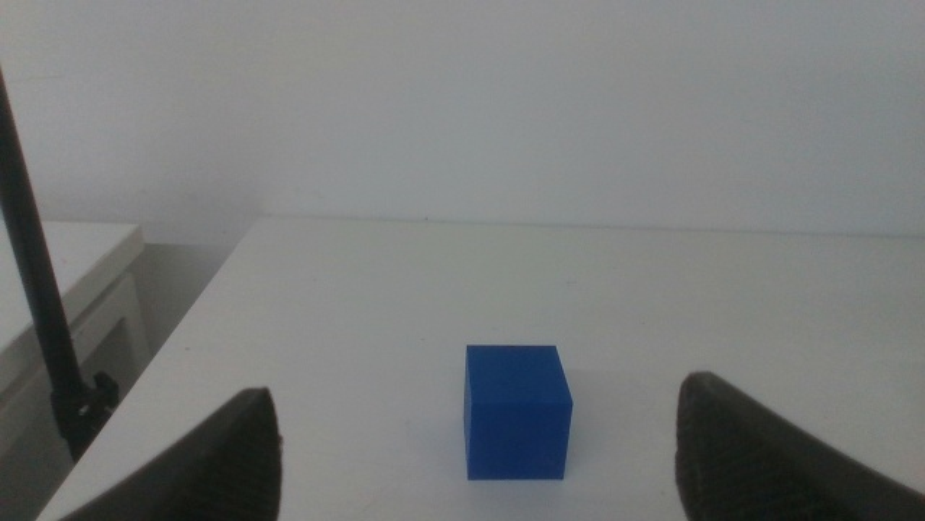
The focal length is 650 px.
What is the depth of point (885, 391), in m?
0.420
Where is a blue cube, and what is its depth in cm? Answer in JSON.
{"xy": [516, 410], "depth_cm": 32.0}
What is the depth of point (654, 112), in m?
0.591
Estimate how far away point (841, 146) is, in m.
0.598
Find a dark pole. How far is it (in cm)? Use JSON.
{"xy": [36, 275], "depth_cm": 43.9}
